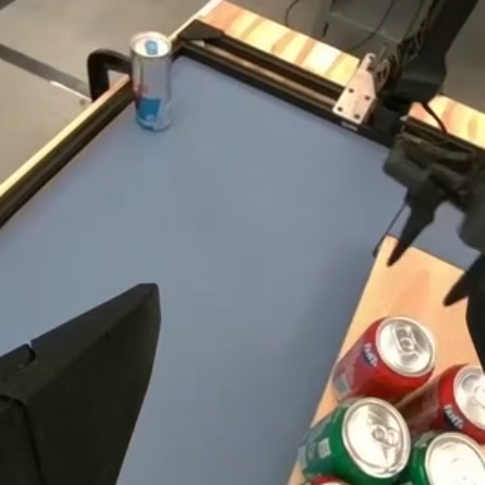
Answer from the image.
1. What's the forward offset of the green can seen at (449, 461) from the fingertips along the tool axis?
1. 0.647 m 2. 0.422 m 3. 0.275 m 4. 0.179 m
4
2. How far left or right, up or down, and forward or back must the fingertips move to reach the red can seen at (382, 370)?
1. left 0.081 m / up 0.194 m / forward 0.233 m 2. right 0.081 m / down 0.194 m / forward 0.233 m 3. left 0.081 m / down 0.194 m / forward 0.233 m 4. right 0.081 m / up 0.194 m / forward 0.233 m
2
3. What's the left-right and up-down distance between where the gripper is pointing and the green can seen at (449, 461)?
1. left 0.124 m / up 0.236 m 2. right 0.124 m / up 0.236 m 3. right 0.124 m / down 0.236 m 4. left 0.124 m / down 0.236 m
3
